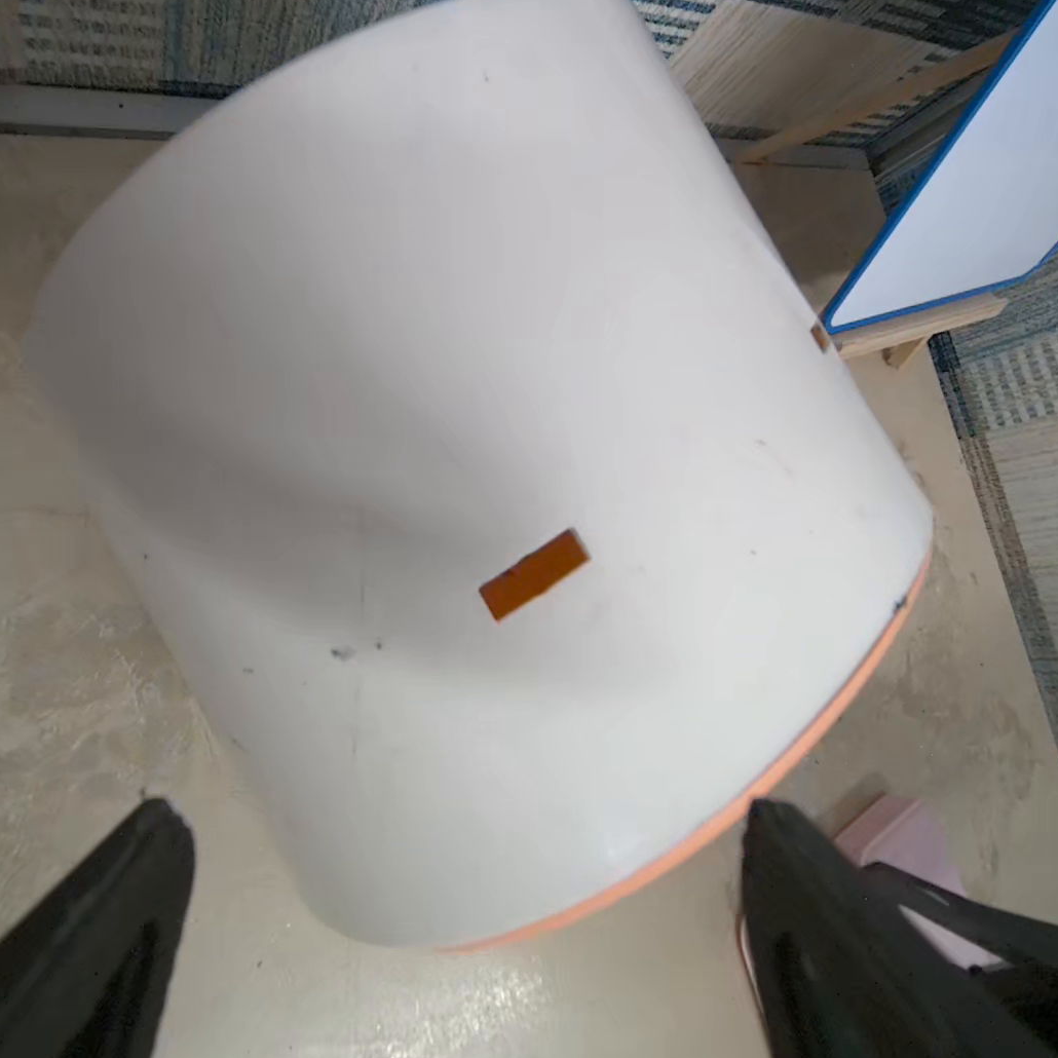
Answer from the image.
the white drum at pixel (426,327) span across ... 17.8 cm
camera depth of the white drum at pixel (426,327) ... 14.0 cm
